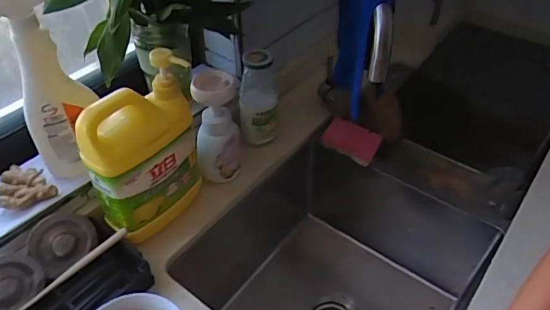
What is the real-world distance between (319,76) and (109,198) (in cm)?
56.1

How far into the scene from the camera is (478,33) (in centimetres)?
106.7

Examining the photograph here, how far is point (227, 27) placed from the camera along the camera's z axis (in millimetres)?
658

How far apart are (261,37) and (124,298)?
0.47m

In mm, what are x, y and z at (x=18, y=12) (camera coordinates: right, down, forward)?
(-274, -152, 482)

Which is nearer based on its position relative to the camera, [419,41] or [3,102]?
[3,102]

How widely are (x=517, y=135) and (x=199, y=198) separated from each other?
2.227ft

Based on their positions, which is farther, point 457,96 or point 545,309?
point 457,96

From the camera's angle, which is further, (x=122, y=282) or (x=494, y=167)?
(x=494, y=167)

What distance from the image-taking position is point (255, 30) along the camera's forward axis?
726 millimetres

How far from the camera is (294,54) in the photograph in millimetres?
917

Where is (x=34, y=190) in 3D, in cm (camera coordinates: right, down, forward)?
(-31.6, 4.7, 59.4)

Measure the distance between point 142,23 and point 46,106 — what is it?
0.545 ft

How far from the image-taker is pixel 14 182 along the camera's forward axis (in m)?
0.60

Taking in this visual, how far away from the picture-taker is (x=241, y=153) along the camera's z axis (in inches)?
29.72

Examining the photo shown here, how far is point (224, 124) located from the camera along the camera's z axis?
679 millimetres

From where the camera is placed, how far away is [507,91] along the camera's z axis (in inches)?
37.90

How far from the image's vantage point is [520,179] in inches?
37.36

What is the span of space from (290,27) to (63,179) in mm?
474

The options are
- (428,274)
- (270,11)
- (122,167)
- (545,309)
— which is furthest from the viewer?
(428,274)

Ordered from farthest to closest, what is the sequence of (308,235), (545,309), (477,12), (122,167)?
(477,12) > (308,235) > (122,167) > (545,309)

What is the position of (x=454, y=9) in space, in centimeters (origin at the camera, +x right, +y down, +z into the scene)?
(41.7, -33.9, 105.9)

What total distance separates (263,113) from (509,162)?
559mm
